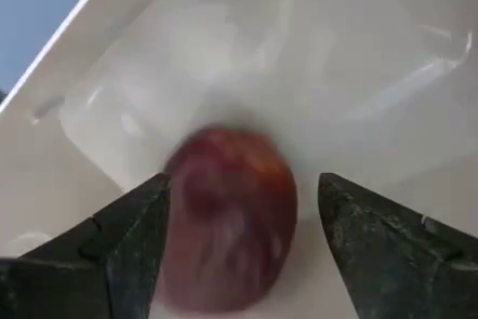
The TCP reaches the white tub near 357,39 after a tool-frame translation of 4 cm right, 4 cm up and 3 cm forward.
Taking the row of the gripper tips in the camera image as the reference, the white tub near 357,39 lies above it.
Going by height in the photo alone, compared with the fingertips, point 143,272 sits lower.
